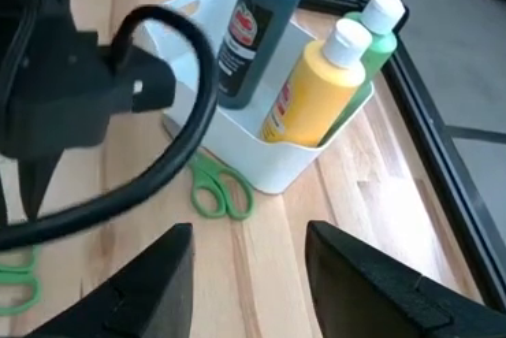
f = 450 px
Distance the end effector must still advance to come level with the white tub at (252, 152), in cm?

26.9

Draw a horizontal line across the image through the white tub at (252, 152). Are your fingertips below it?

yes

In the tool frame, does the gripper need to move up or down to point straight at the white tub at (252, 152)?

down

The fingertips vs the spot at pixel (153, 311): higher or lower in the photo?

higher

